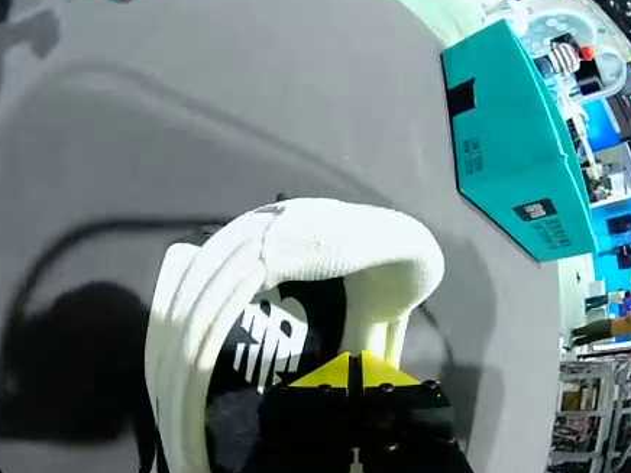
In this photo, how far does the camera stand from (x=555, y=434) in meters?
1.266

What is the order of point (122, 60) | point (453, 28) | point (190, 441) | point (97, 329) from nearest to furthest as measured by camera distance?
point (190, 441), point (97, 329), point (122, 60), point (453, 28)

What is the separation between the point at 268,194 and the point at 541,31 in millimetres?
6901

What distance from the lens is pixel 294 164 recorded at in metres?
0.213

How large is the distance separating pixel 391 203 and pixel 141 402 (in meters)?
0.242

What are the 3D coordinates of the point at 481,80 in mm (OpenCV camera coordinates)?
(227, -227, 349)

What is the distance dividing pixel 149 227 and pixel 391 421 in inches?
5.75

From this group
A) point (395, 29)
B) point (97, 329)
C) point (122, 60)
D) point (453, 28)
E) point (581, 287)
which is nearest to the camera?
point (97, 329)

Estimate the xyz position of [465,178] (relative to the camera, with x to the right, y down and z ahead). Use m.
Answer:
(0.180, -0.072, 0.337)

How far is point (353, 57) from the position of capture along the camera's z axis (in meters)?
0.285

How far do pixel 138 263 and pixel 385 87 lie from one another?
0.963ft

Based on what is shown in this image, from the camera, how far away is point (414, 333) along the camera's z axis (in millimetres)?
248

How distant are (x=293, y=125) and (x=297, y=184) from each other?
4.8 cm

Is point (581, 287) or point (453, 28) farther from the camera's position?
point (581, 287)

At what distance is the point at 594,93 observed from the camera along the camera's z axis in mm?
3295

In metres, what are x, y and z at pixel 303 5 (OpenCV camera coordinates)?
(-0.022, -0.246, 0.260)

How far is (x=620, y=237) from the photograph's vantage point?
436.2cm

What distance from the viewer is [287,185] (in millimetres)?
206

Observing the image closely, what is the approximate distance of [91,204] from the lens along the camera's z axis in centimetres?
13.1

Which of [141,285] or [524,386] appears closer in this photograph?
[141,285]

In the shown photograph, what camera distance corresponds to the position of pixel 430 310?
0.267 m

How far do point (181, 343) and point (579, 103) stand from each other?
6383 millimetres

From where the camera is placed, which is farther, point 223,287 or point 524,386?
point 524,386
